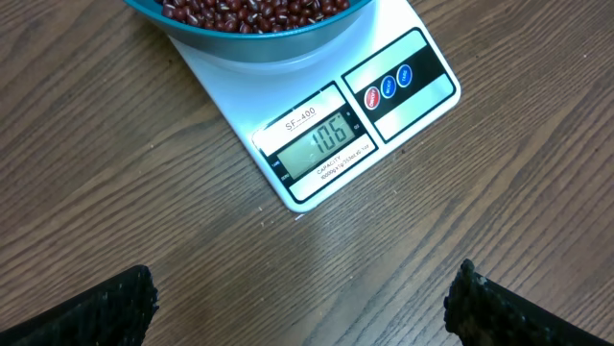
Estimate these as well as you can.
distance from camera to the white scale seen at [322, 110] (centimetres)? approx. 20.9 centimetres
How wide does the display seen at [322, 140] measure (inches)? approx. 0.8 inches
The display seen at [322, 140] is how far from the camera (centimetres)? approx. 20.9 centimetres
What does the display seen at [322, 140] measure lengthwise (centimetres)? approx. 5.2 centimetres
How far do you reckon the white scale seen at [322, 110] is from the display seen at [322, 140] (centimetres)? approx. 2.1 centimetres
